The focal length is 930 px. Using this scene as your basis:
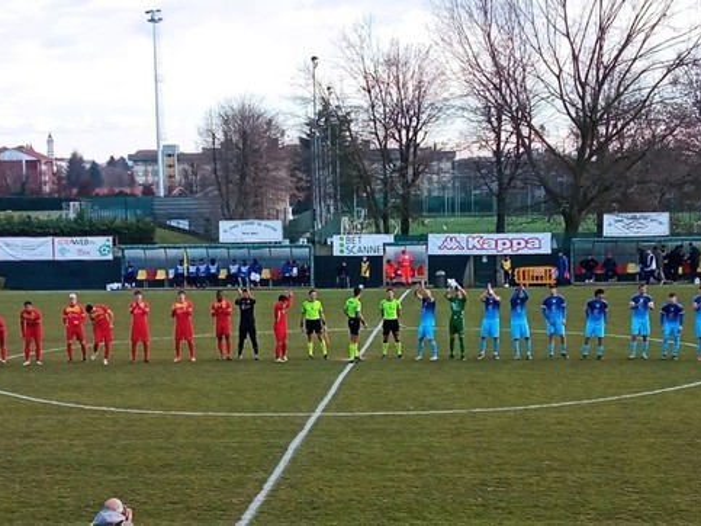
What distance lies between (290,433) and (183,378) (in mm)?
6261

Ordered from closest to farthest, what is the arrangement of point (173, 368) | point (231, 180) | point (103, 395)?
1. point (103, 395)
2. point (173, 368)
3. point (231, 180)

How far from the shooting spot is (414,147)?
197ft

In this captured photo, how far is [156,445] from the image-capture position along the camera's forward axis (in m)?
13.6

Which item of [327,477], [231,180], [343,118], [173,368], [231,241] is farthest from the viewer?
[231,180]

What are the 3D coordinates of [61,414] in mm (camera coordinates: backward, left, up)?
(-15996, 4928, -2590)

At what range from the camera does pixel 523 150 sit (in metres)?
54.2

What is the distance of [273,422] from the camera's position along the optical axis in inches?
590

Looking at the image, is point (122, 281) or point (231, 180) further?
point (231, 180)

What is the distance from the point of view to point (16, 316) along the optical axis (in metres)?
33.9

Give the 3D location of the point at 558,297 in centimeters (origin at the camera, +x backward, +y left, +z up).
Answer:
(-2192, -495, -81)

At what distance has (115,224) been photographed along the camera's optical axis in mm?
50993

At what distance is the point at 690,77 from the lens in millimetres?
56327

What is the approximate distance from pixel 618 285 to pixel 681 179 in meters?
13.2

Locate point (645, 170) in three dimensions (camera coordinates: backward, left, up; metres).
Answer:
(-51.78, -16.63, 5.21)

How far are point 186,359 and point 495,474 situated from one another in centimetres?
1264

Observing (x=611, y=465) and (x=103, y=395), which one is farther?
(x=103, y=395)

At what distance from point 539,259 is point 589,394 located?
26.7m

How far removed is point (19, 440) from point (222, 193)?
5987cm

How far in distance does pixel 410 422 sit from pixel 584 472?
3.78m

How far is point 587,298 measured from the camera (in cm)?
3667

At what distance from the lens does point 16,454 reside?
13.1m

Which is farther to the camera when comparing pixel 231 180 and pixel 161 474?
pixel 231 180
